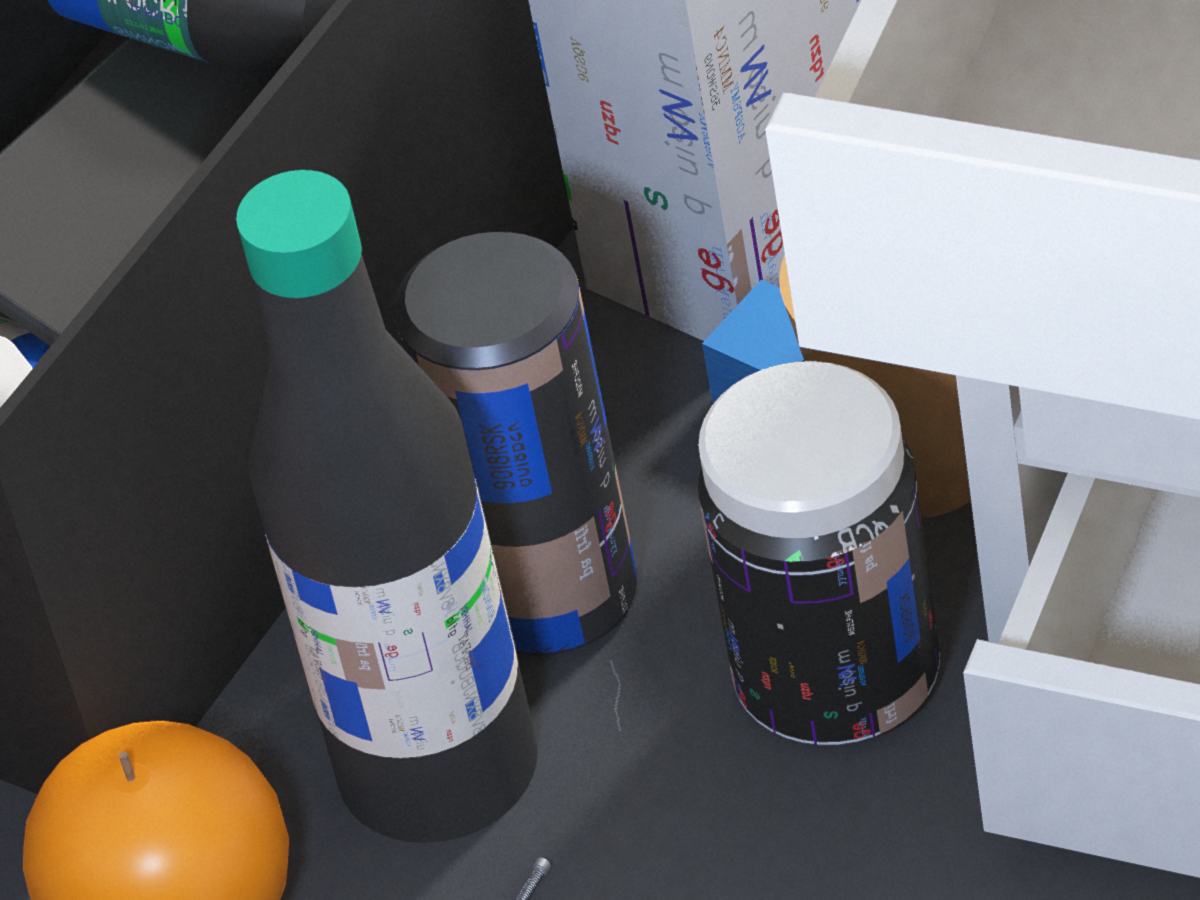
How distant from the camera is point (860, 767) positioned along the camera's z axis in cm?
141.2

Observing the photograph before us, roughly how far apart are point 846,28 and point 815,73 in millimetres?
18

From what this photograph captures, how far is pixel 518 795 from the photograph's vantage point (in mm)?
1420

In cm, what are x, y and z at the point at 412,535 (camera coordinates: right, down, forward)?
(-5.1, 2.3, 132.1)

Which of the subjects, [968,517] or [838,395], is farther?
[968,517]

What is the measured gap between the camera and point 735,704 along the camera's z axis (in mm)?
1434

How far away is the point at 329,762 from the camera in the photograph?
144.0cm

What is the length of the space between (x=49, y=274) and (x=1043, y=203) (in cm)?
48.6

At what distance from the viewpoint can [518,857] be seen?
1.407m

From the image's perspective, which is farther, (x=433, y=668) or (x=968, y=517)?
(x=968, y=517)

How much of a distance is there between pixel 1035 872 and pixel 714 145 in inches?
9.55

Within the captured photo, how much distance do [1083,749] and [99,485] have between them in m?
0.285

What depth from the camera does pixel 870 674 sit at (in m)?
1.391

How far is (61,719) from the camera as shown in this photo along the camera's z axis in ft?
4.608

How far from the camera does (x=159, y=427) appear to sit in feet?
4.549

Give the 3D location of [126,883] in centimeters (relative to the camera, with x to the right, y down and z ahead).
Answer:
(-13.1, 12.0, 134.5)
